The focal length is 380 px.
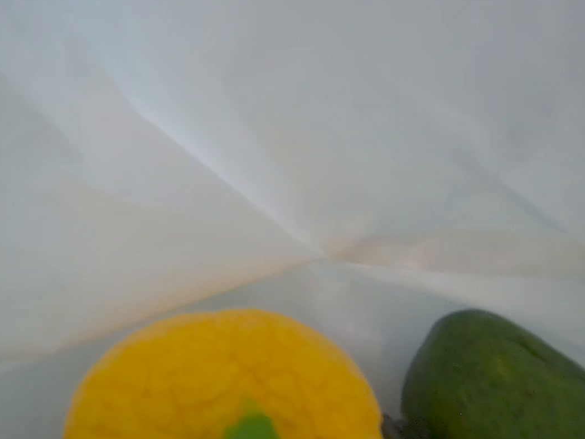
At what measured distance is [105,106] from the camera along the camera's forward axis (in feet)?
0.579

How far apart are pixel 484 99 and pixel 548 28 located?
3.03 inches

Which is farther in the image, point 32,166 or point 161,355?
point 32,166

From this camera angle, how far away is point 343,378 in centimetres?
7.5

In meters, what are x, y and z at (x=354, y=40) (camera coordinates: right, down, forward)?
(0.033, -0.094, 0.219)

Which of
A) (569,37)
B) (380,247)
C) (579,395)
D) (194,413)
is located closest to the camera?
(194,413)

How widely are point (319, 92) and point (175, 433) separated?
0.553ft

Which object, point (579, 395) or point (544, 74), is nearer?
point (579, 395)

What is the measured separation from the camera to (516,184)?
0.565 ft

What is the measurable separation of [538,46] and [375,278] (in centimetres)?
17.3

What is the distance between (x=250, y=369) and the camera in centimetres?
6.9

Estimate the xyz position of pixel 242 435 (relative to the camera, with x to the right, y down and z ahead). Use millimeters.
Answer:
(-9, 35, 63)

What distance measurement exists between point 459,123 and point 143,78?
15.8cm

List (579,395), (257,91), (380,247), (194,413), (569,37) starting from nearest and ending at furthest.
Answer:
(194,413), (579,395), (380,247), (257,91), (569,37)

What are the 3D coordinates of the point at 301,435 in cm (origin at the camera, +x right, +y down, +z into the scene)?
(0.1, 3.6, 6.7)

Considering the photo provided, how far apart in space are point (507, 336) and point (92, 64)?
21.4 cm

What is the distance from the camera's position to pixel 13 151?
0.502ft

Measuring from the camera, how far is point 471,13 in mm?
240

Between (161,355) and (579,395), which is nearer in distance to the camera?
(161,355)

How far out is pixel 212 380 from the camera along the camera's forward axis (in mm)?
66

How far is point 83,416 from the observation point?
62 millimetres

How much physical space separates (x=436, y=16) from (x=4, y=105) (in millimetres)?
243

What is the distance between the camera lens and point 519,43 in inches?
8.98
